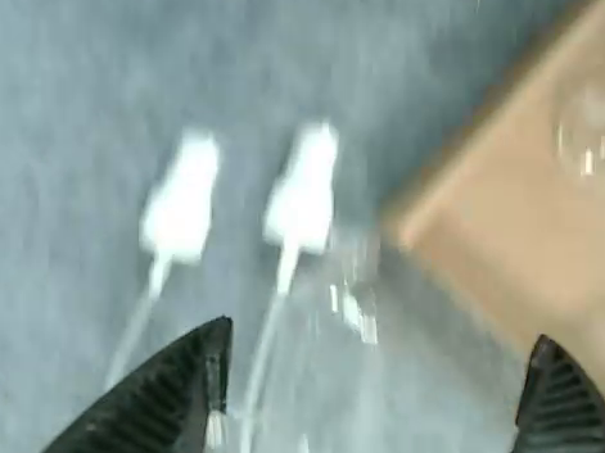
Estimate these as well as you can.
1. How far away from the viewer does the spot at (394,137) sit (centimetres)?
21.2
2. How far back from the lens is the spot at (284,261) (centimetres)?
21.8
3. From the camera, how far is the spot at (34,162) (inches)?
8.4
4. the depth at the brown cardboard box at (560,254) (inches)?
8.5
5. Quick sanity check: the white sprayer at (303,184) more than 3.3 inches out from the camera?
Yes
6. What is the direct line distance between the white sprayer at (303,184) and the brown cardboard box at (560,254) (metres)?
0.100
